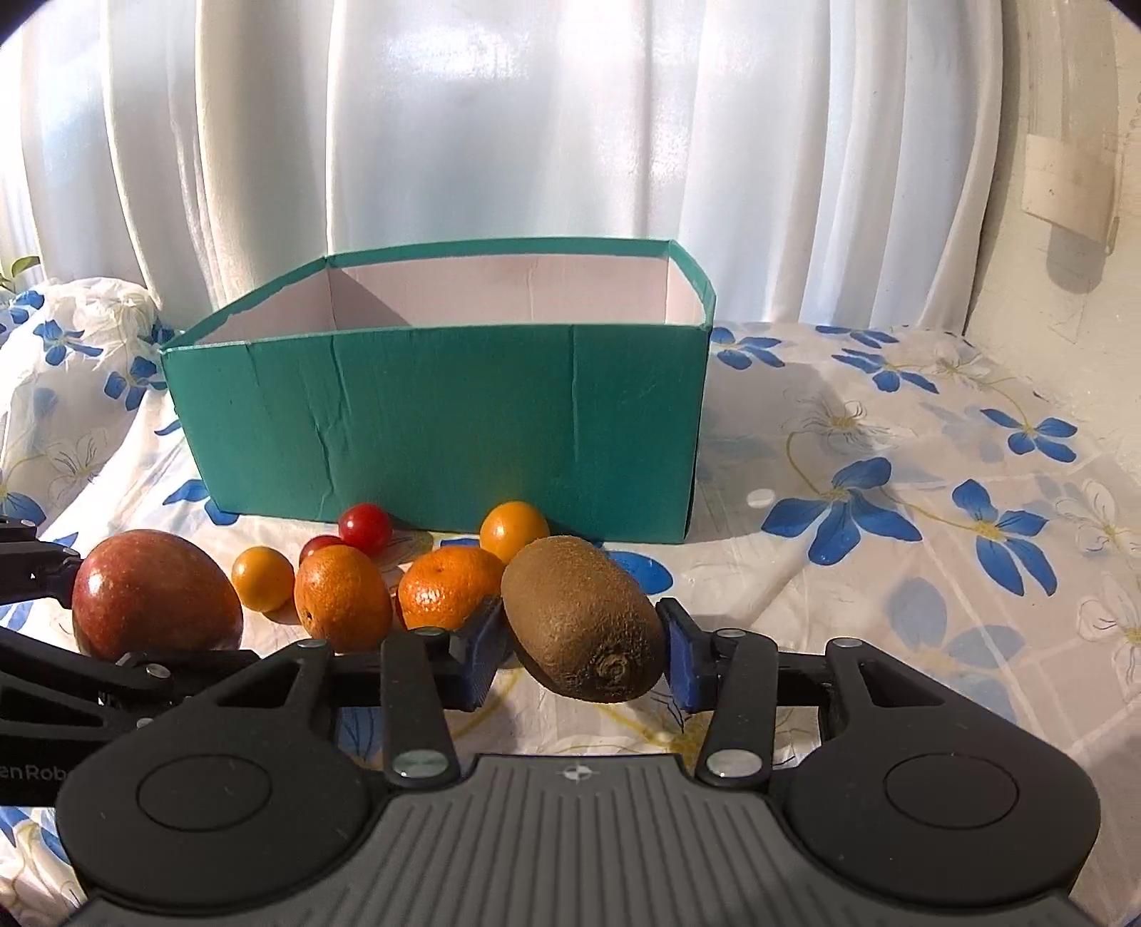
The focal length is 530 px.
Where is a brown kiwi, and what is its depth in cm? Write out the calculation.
Location: (582, 617)
Endpoints: (516, 642), (648, 598)
Apparent span = sqrt((648 - 516)^2 + (642 - 598)^2) = 139 px
Real span: about 3.2 cm
Distance from the camera = focal length * real span / apparent span = 530 * 3.2 / 139 = 12.2 cm
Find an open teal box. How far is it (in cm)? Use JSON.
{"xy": [443, 414], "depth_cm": 21.7}
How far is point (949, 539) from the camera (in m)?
0.243
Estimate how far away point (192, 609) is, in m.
0.119
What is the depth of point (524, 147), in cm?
41.8
